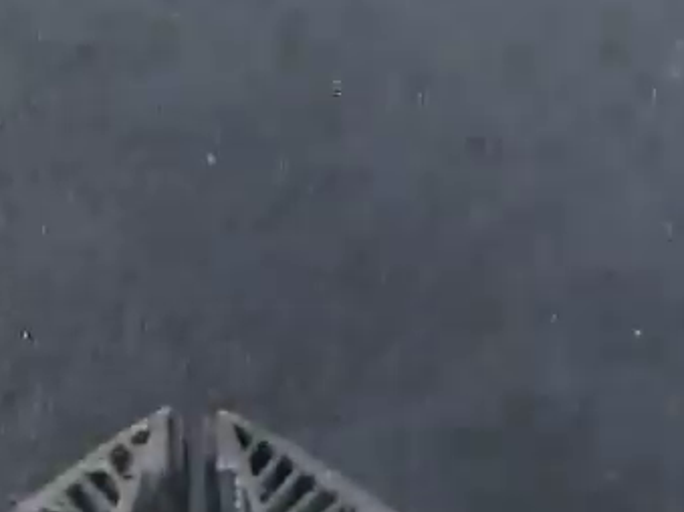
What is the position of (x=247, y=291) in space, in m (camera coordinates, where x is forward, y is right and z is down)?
(0.234, -0.025, 0.009)

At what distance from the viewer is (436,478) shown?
0.210 metres

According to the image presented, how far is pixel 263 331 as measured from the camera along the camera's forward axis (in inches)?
8.98

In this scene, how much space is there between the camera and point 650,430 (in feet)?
0.724

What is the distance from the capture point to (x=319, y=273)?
0.784ft

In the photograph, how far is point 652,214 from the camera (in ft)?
0.841

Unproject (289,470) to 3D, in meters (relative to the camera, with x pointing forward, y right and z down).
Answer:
(0.121, -0.007, 0.029)

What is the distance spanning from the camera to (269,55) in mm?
281

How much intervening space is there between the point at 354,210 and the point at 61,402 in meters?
0.093

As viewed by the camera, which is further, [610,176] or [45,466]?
[610,176]

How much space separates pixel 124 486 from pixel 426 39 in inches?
8.15

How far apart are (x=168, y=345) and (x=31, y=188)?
63mm

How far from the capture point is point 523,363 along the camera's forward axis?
22.8 centimetres

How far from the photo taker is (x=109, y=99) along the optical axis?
0.268 m

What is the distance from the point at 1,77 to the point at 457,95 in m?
0.135

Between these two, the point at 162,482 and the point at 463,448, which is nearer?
the point at 162,482

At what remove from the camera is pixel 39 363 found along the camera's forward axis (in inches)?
8.61

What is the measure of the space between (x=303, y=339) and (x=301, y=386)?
0.013m

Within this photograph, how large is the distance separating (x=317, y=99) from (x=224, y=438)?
16.2 cm

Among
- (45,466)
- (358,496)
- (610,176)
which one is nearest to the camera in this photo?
(358,496)

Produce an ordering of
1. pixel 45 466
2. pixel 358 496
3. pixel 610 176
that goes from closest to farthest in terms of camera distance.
pixel 358 496 → pixel 45 466 → pixel 610 176

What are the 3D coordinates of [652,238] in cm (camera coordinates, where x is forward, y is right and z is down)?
(25.2, 8.3, -0.4)

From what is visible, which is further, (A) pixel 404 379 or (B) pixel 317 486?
(A) pixel 404 379
